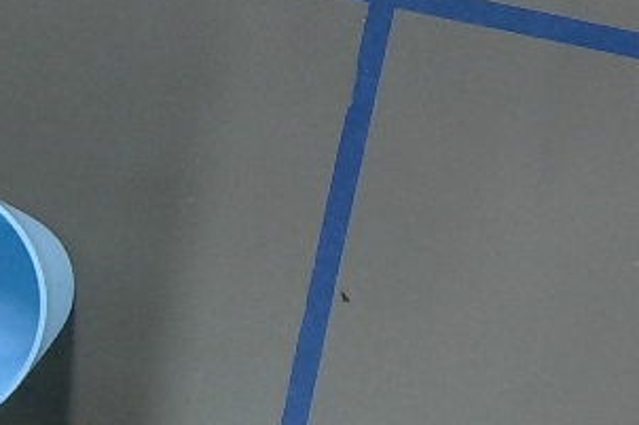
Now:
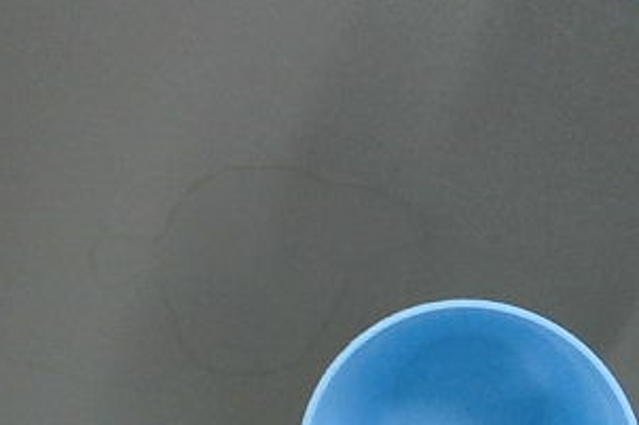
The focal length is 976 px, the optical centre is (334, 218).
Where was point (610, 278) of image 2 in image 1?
[93, 159]
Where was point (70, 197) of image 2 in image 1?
out of view
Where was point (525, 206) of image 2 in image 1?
[16, 116]
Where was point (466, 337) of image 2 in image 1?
out of view
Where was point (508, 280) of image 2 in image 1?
[15, 177]
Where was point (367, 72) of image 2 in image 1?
out of view
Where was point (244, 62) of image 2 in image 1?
out of view
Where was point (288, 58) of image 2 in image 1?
out of view
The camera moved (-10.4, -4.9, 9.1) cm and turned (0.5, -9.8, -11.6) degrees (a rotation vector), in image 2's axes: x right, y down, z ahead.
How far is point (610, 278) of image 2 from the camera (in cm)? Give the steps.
Match in image 1: (93, 159)
Lens distortion: small
Corrected for the turn = (93, 159) rotated by (-0.5, 9.8, 11.6) degrees = (279, 139)
Disparity in x = 279 − 610 = -331 px
Pixels from centre = 279 − 334 = -55 px
Depth = (focal length × move right − pixels from centre × move ahead) ÷ disparity = (976 × (-10.4) − (-55) × 9.1) ÷ (-331) = (-10150.4 − (-500.5)) ÷ (-331) = -9649.9 ÷ (-331) = 29.2 cm
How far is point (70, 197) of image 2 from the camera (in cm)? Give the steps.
Match in image 1: out of view, so can't triangulate
Depth ≈ 31.6 cm
